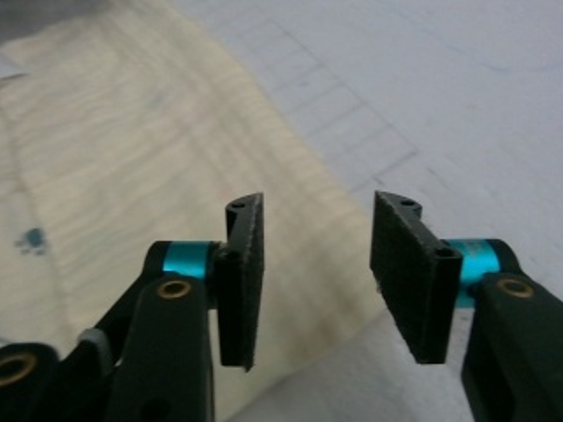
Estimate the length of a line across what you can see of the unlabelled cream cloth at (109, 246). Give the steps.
Physical size ≈ 16.4 cm
Endpoints: (2, 337), (274, 109)
Size in pixels = √((274 - 2)² + (337 - 109)²) = 355 px
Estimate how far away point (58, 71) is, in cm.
25.8
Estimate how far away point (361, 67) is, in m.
0.207
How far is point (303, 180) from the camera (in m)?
0.176
